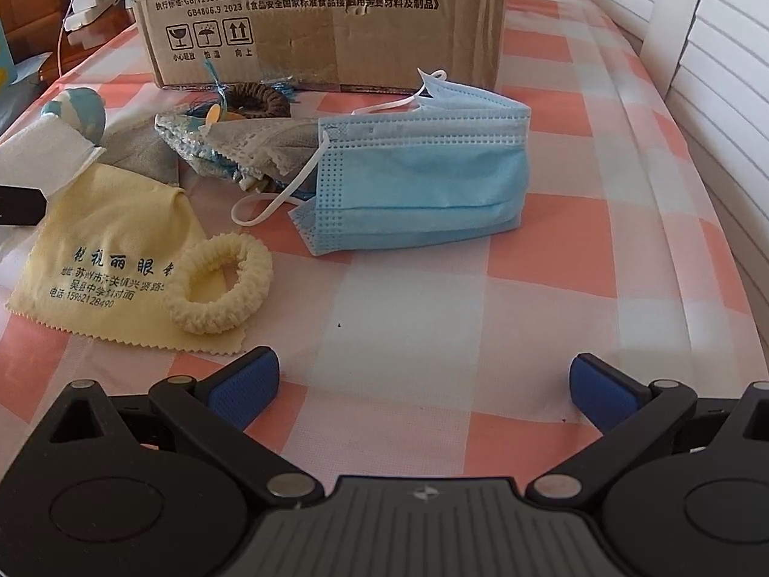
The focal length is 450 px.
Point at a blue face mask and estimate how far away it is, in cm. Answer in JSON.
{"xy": [439, 172], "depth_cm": 17.8}
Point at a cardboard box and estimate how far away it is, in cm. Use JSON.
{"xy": [355, 10], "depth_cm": 23.4}
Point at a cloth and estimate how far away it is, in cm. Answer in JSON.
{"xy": [108, 246], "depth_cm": 16.9}
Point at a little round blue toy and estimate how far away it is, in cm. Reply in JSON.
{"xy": [78, 106], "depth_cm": 20.9}
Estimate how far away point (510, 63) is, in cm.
31.4
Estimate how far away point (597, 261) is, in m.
0.186
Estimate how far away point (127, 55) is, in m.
0.346
